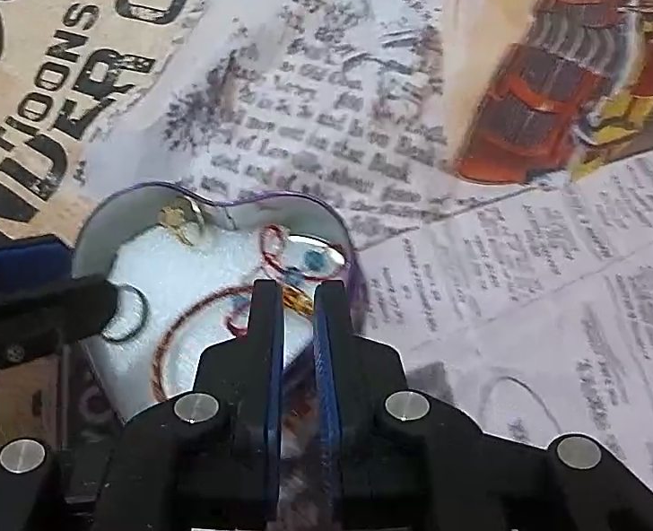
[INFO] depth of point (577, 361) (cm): 18.0
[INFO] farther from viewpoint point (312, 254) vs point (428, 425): point (312, 254)
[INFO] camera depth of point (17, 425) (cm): 17.9
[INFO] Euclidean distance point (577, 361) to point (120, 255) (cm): 17.1
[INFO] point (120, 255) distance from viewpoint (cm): 20.1
